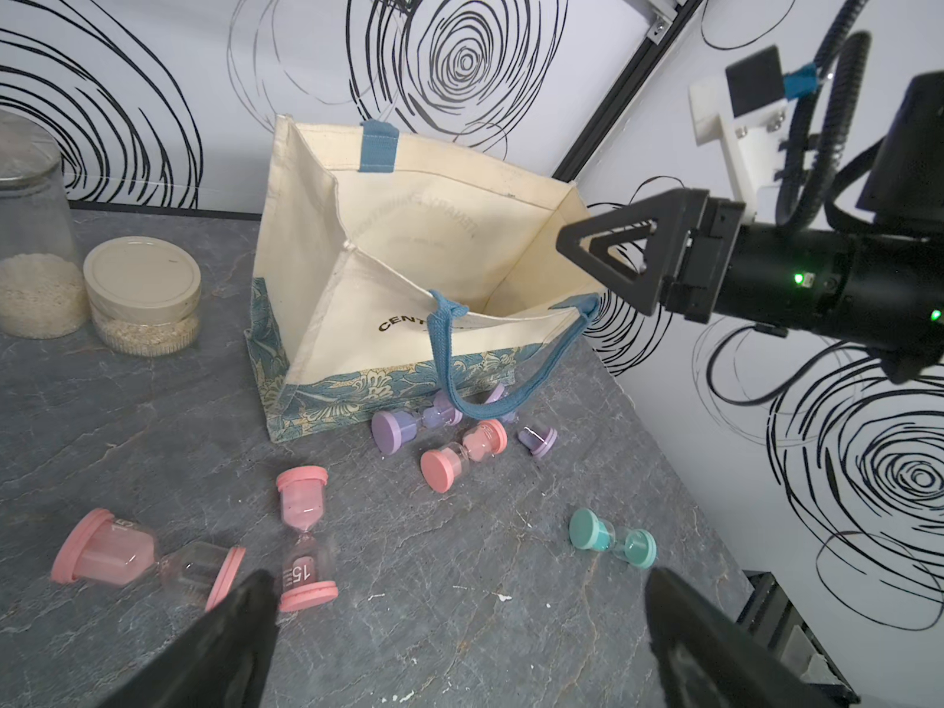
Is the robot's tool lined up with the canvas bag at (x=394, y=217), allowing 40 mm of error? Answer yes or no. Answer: no
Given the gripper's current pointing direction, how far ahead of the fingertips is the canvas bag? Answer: I'd say 364 mm.
